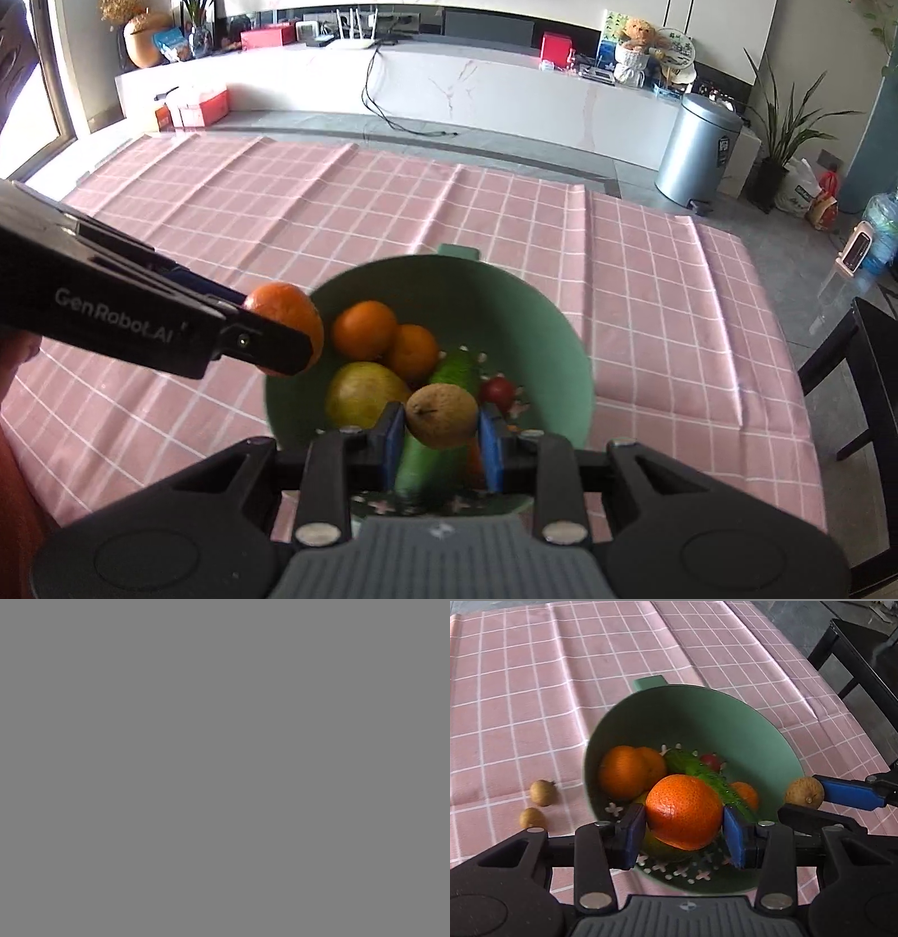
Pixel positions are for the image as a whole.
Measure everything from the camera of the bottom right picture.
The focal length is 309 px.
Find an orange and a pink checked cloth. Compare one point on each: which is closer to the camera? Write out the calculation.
Orange: pixel (683, 812), depth ≈ 13.8 cm
Pink checked cloth: pixel (479, 692), depth ≈ 30.7 cm
Comparison: 13.8 < 30.7
Closer: orange
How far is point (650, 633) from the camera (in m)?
0.461
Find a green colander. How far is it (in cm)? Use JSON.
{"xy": [773, 746], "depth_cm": 30.0}
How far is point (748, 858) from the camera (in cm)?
9.9
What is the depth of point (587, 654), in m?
0.394
